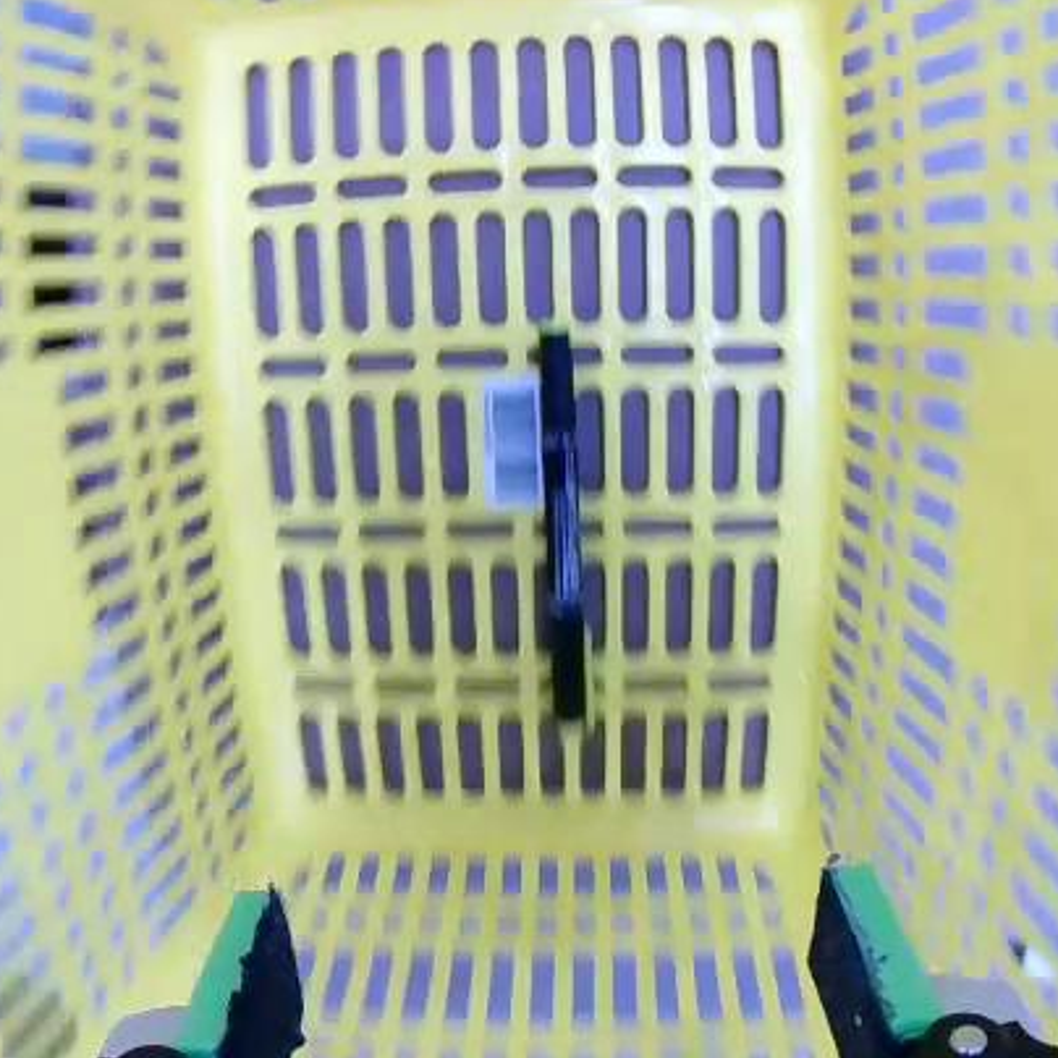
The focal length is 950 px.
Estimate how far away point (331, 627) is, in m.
0.307
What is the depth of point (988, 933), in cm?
18.8
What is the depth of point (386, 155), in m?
0.256
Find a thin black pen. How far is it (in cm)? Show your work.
Pixel: (559, 535)
Edges: (554, 330), (571, 720)
Span in pixels = √((571 - 554)² + (720 - 330)²) = 390 px
Real span ≈ 12.2 cm
Distance from the camera = focal length × real span / span in pixels = 950 × 12.2 / 390 = 29.7 cm
